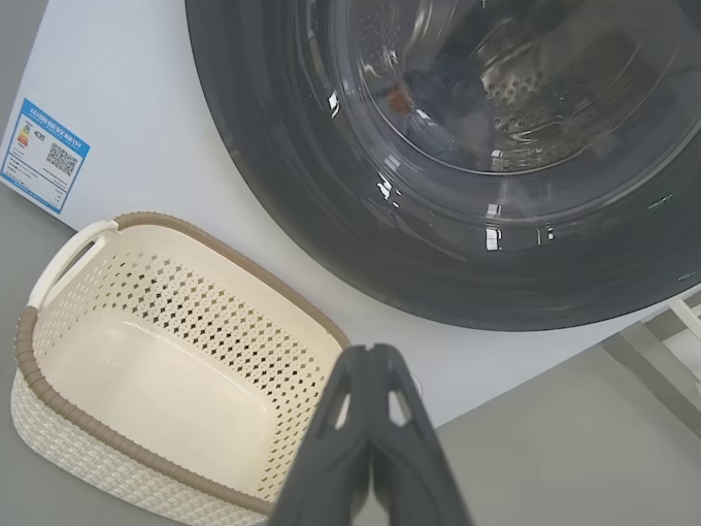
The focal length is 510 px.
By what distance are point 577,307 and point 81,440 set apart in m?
0.404

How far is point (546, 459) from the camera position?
3.006ft

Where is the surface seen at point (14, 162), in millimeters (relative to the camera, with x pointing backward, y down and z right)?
(-511, -99, -329)

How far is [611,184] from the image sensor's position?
0.396m

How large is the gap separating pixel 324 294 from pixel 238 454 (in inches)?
7.59

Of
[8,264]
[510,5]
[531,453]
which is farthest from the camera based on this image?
[531,453]

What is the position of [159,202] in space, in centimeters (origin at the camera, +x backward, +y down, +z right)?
(-51.1, -5.9, -18.8)

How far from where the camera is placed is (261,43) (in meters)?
0.368

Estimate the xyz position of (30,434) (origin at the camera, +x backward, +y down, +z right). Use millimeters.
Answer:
(-395, 132, -245)

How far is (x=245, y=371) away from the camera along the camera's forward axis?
576 mm

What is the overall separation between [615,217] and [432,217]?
0.151 metres

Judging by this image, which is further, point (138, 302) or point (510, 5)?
point (138, 302)

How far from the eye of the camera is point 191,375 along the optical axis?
1.860ft

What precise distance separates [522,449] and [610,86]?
704 mm

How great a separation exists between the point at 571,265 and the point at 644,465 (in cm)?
105.4

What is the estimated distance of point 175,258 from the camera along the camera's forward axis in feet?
1.709

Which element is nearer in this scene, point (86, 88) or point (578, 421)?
point (86, 88)

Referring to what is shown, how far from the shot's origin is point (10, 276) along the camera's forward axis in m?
0.499

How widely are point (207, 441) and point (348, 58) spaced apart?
1.317ft

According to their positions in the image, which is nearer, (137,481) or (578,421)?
(137,481)

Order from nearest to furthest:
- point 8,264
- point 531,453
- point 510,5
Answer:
point 510,5
point 8,264
point 531,453

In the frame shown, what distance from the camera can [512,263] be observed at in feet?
1.434

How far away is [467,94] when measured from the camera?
414mm
